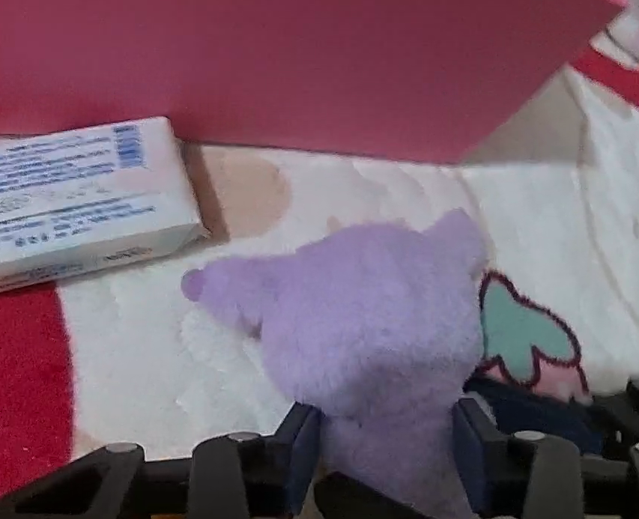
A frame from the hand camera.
Where in the image do you see a purple plush toy, and how far from the camera (in cm)?
=> 375,344, 13.9 centimetres
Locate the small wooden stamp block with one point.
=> No small wooden stamp block in view, so I can't say.
